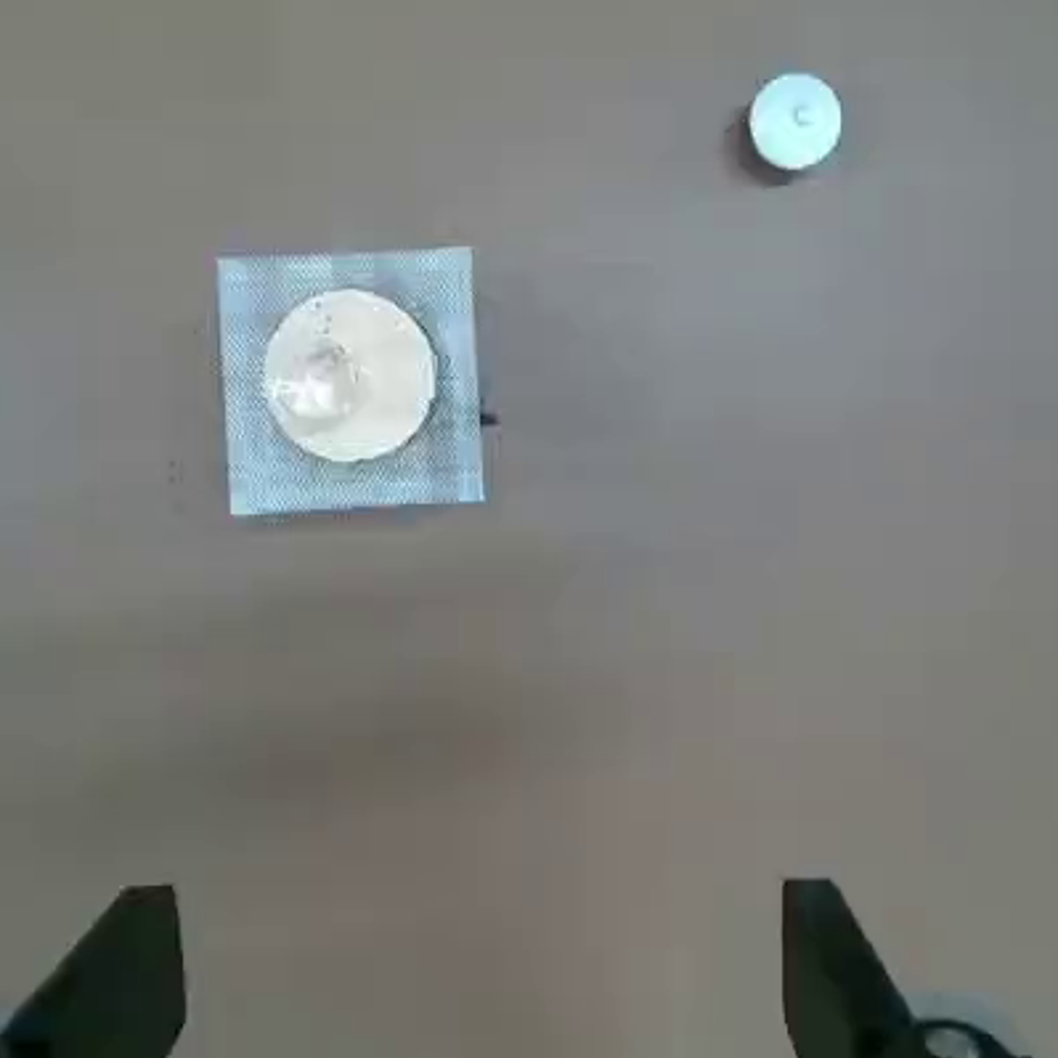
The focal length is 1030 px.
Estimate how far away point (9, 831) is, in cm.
66.1
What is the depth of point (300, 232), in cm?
61.7
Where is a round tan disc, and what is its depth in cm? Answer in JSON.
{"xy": [346, 383], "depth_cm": 49.8}
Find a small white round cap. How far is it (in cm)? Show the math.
Location: (794, 120)
Endpoints: (795, 75), (795, 171)
Apparent size = 171 − 75 = 96 px
True size ≈ 5.1 cm
Depth = focal length × true size ÷ apparent size = 1030 × 5.1 ÷ 96 = 54.7 cm
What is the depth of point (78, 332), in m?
0.62
